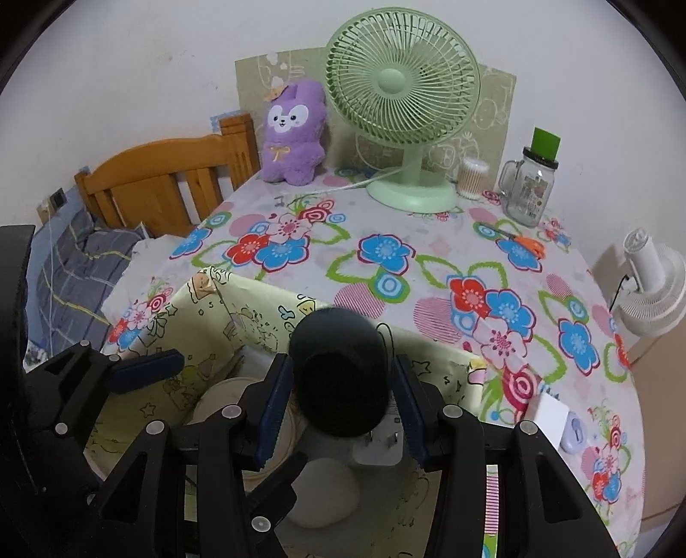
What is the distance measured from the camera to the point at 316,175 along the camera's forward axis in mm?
522

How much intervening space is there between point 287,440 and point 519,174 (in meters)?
0.51

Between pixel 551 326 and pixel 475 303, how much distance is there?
0.11 metres

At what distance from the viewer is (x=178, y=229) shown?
2.434 ft

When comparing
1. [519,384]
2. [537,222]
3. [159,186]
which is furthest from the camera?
[159,186]

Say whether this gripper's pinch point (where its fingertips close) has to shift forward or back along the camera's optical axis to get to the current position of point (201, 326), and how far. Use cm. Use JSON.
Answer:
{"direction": "forward", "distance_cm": 4.8}

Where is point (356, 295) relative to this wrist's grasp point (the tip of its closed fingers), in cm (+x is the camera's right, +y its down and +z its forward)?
(1.5, -3.4, 15.6)

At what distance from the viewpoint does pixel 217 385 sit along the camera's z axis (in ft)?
0.55

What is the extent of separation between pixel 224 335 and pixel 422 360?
0.506ft

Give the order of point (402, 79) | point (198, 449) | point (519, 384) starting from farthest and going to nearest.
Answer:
1. point (402, 79)
2. point (519, 384)
3. point (198, 449)

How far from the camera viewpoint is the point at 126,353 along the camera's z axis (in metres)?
0.12

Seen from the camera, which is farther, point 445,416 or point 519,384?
point 519,384

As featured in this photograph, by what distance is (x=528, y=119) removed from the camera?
35.4 centimetres

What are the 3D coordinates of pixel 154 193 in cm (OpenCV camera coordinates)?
(-59.4, -31.8, 64.2)

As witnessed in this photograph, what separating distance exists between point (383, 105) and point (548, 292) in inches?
13.18

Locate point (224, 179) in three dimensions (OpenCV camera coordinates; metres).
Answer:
(-0.317, -0.309, 0.618)

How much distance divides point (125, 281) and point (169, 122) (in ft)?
1.51

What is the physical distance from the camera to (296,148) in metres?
0.44

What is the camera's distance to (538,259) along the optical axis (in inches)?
13.04

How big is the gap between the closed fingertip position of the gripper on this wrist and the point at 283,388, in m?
0.04

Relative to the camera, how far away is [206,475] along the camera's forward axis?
0.05 metres

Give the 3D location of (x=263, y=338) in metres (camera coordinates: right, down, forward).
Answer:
(-0.059, 0.034, 0.193)

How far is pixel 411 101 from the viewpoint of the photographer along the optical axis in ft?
0.84

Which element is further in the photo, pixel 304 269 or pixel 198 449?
pixel 304 269

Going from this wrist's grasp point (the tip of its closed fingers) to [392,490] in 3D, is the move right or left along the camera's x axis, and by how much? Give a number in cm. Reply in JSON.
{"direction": "right", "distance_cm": 3.6}

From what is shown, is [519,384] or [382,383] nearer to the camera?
[382,383]

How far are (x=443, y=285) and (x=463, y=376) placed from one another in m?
0.18
